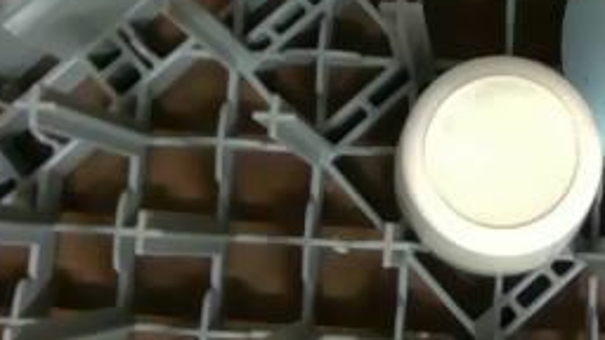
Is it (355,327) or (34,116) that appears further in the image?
(355,327)

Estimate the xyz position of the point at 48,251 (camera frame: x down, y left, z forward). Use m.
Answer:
(0.034, 0.103, 0.346)

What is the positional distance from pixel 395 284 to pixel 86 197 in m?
0.137

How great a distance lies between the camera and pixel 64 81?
0.346 metres

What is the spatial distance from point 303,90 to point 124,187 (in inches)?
3.43

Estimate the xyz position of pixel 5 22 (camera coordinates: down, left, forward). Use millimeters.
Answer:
(-55, 106, 307)

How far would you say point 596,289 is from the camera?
29.3 centimetres

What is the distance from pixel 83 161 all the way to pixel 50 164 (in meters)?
0.013

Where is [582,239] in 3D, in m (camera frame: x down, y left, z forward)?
(0.028, -0.112, 0.292)

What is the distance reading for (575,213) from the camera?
211 millimetres

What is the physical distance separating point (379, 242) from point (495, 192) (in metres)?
0.103

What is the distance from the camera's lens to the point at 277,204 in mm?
331

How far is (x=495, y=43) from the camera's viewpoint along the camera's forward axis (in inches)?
12.36

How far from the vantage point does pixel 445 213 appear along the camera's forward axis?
21.5 centimetres

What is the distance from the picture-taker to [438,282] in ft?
1.001

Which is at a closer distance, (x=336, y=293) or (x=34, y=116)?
(x=34, y=116)

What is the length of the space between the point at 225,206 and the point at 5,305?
4.07 inches

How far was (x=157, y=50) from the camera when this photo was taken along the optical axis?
1.140ft

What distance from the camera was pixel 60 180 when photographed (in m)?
0.348

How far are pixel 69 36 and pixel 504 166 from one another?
7.89 inches
